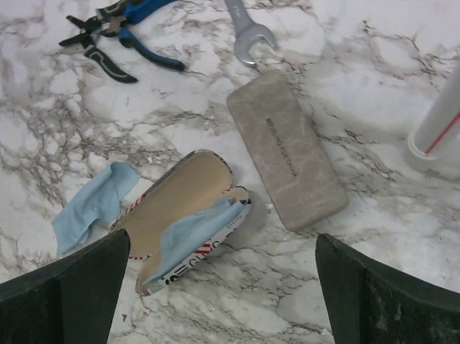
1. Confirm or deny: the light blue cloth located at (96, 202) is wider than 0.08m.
no
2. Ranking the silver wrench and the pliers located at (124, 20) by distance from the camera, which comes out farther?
The pliers is further.
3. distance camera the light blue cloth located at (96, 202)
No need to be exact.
It's roughly 0.42m from the lens.
